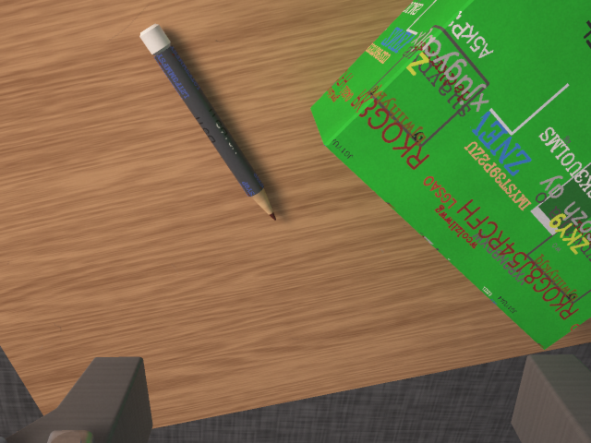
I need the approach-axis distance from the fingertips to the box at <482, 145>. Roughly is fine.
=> Around 0.07 metres forward.
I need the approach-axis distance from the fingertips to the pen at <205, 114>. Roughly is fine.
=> Around 0.11 metres forward.
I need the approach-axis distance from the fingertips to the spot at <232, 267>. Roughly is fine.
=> Around 0.12 metres forward.
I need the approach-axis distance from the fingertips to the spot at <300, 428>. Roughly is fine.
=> Around 0.13 metres forward.
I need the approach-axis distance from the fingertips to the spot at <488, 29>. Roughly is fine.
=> Around 0.07 metres forward.
